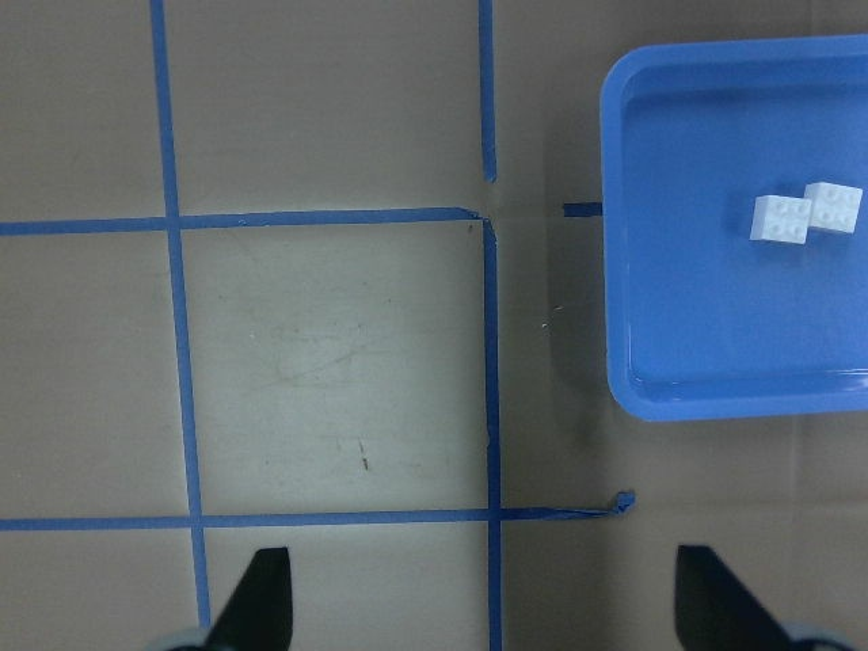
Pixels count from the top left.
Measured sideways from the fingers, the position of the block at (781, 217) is 235 mm right.
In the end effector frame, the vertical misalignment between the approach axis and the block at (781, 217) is 103 mm up.
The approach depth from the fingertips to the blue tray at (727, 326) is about 332 mm.
